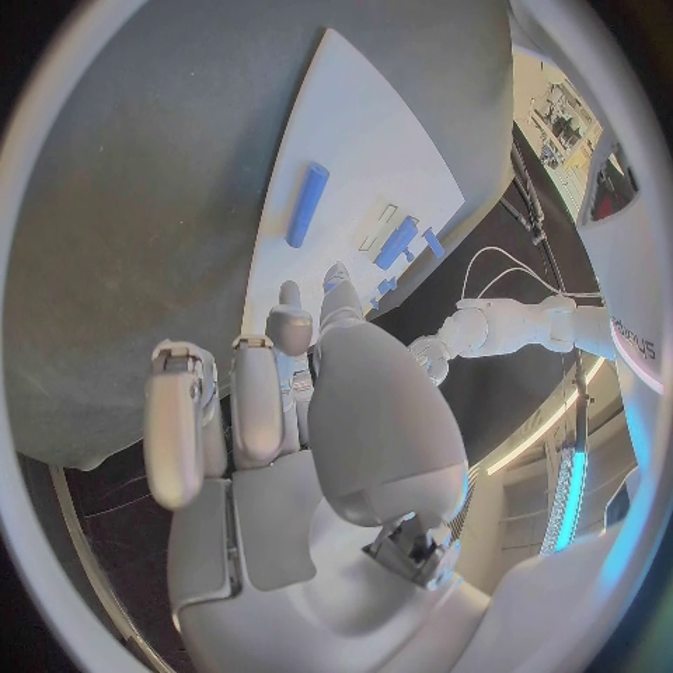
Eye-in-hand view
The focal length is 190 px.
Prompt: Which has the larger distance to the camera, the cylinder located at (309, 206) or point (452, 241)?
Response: point (452, 241)

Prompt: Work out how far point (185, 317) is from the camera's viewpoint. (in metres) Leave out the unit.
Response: 0.136

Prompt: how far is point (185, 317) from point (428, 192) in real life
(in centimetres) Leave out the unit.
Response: 29.0

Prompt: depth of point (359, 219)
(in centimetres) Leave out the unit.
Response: 17.1

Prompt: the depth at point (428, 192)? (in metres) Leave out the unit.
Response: 0.196

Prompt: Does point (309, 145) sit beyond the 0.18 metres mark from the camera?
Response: no

